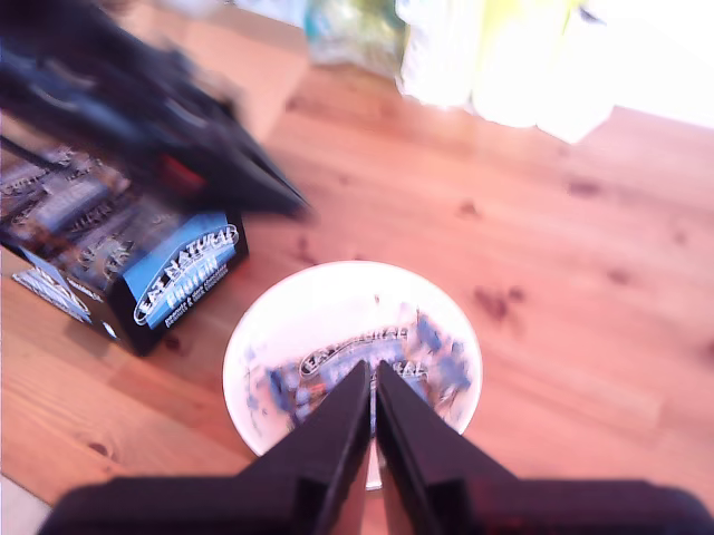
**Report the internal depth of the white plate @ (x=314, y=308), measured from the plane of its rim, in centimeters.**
3 centimeters

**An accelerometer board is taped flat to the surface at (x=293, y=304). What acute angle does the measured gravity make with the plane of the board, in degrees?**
39 degrees

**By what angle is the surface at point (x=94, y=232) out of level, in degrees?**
20 degrees

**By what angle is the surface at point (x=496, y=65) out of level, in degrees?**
90 degrees

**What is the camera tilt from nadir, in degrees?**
43 degrees

